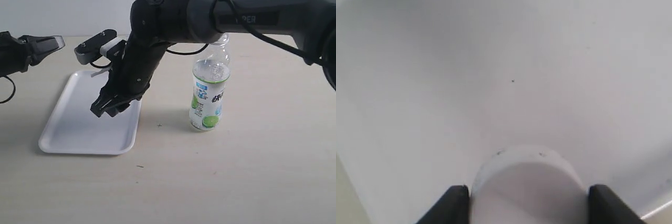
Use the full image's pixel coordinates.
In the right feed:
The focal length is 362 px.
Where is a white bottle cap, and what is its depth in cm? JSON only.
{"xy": [527, 218], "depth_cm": 9.9}
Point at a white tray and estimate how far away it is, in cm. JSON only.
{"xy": [533, 52], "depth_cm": 19.6}
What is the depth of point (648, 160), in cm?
18.2
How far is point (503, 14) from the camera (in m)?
0.20
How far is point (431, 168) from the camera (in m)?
0.19
